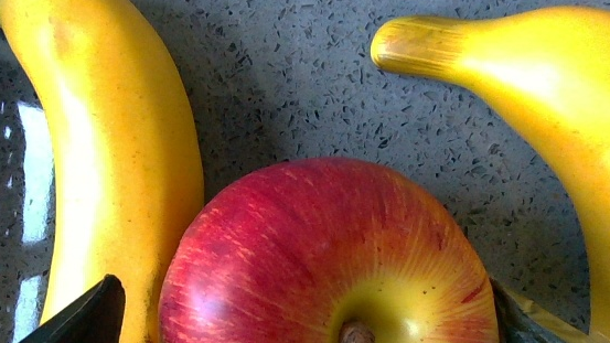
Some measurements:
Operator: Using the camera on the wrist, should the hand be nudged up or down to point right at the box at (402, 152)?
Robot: no box in this image
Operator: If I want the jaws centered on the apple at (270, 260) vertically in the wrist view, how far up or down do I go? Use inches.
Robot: up 0.9 inches
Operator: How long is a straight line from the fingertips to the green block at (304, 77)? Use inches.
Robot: not in this picture
